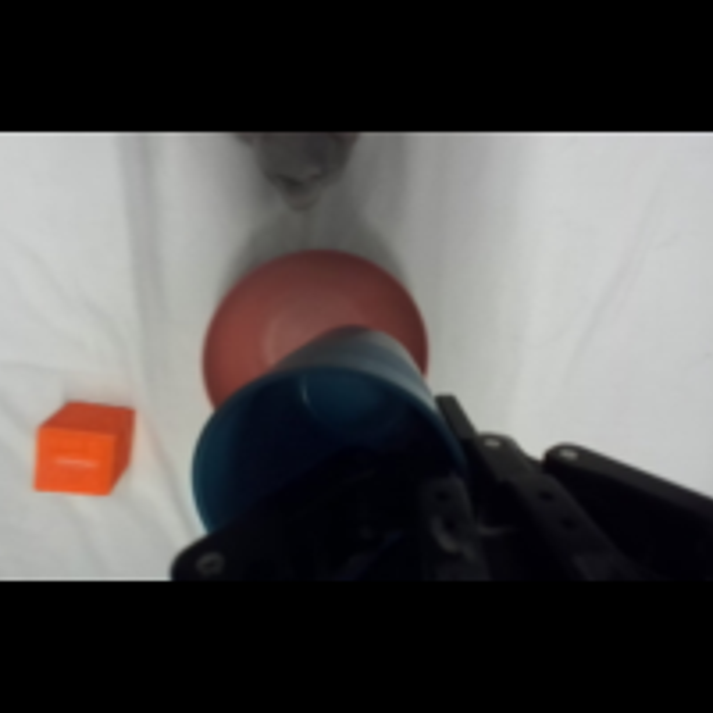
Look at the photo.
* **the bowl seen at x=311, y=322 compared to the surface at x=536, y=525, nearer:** the surface at x=536, y=525
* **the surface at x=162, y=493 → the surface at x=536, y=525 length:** 15.6 inches
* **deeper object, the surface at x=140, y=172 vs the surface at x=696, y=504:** the surface at x=140, y=172
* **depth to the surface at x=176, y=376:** 14.8 inches
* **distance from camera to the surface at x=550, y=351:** 16.7 inches
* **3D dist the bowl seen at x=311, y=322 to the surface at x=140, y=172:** 6.8 inches
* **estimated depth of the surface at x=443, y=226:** 14.8 inches
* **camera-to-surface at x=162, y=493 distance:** 15.8 inches
